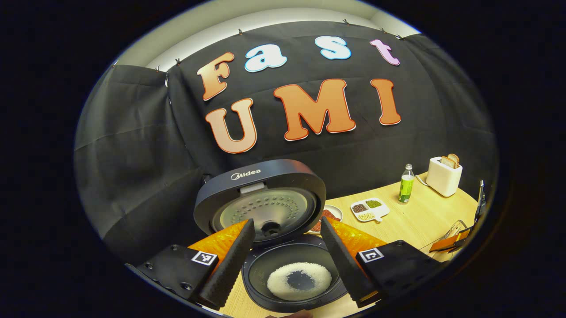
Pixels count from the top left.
I need to know: is the spot at pixel x=368, y=102 nearer the camera than the spot at pixel x=197, y=68 is?
Yep
The spot at pixel x=374, y=127 and the spot at pixel x=363, y=236: which one is nearer to the camera?
The spot at pixel x=363, y=236
How much is the distance from the spot at pixel x=368, y=102 to the spot at pixel x=333, y=186? Round it.
Roughly 54cm
